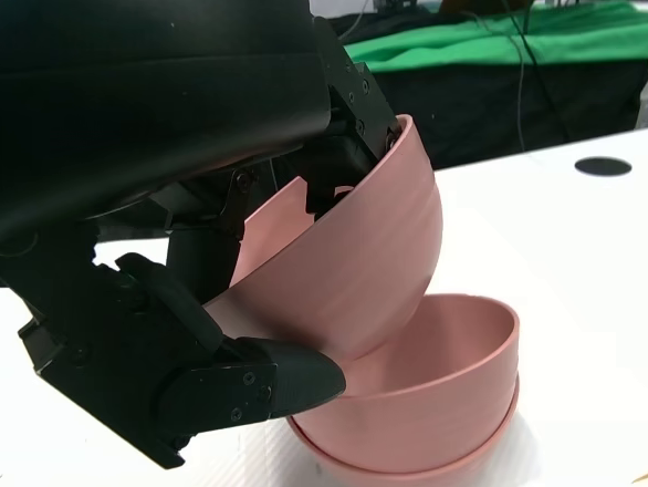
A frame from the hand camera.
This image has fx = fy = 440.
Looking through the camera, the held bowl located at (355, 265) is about 12 centimetres away.
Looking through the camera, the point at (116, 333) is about 8 centimetres away.
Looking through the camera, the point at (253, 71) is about 7 centimetres away.
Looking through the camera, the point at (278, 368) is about 11 centimetres away.
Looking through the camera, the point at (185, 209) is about 14 centimetres away.
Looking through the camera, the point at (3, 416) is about 31 centimetres away.
